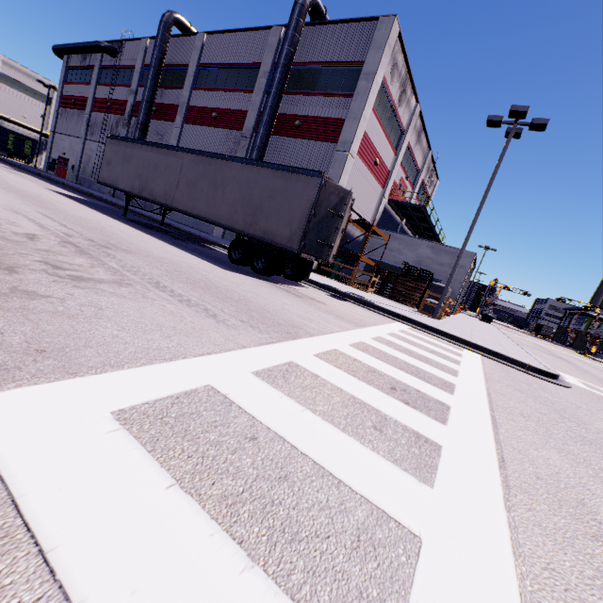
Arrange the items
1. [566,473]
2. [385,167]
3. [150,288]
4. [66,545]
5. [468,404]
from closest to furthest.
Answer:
[66,545] < [566,473] < [468,404] < [150,288] < [385,167]

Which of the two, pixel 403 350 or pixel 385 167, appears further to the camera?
pixel 385 167

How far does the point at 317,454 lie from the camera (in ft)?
7.25

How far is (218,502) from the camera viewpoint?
5.12ft

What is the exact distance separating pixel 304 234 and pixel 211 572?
9.66 meters

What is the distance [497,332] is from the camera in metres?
24.7

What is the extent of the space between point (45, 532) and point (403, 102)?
2709cm

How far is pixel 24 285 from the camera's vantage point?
3359 mm

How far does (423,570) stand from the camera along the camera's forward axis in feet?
5.17

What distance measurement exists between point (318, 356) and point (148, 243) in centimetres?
779

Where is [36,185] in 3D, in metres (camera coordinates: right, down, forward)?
(-14.94, -6.55, 16.98)

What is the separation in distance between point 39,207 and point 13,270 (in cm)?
761

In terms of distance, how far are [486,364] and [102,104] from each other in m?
41.9

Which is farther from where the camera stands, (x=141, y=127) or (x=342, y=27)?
(x=141, y=127)

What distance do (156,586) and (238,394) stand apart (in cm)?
154

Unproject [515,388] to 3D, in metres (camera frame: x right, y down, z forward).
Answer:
(4.85, 1.97, 6.82)

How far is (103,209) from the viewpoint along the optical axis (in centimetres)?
1606

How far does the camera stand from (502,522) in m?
2.16

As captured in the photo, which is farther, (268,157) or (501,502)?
(268,157)

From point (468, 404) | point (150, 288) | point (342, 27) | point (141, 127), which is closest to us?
point (468, 404)

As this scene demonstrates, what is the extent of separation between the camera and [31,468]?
1.41 meters

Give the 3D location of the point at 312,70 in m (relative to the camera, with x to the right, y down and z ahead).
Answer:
(0.70, -15.03, 19.59)

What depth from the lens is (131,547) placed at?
1.23 m
